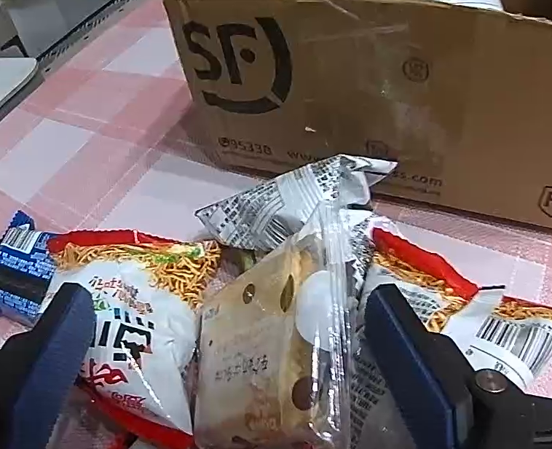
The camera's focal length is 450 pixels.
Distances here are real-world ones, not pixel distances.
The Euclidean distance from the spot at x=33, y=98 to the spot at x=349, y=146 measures 38.3 cm.
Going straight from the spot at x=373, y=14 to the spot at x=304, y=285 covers 10.6 cm.
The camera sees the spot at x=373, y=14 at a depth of 15.9 cm.
